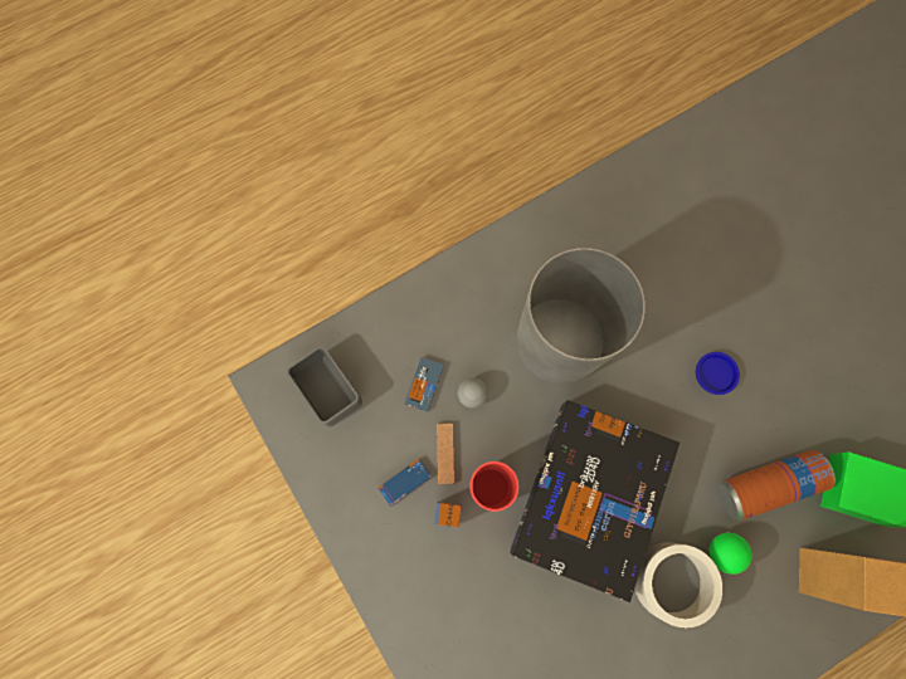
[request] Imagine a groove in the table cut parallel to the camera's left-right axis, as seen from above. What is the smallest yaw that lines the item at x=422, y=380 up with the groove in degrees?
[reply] 71
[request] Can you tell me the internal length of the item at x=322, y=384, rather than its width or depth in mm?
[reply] 85
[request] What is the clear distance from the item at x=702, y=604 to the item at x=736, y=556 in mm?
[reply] 6
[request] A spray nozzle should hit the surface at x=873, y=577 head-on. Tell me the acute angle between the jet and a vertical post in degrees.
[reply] 0
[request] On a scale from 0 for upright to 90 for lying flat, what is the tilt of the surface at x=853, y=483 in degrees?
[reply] 90
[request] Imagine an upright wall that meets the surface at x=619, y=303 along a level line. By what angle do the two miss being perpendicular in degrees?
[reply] 89
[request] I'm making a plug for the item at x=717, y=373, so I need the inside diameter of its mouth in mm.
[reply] 51
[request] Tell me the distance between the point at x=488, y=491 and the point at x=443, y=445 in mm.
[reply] 83
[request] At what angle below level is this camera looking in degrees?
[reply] 77
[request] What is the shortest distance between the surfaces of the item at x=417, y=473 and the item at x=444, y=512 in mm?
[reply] 31
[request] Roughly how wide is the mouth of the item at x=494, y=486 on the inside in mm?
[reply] 53
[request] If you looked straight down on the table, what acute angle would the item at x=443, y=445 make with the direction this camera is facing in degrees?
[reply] 3
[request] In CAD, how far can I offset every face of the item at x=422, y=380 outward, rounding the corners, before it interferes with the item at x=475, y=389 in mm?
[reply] 30
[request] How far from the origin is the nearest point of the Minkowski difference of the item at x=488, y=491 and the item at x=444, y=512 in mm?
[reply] 17
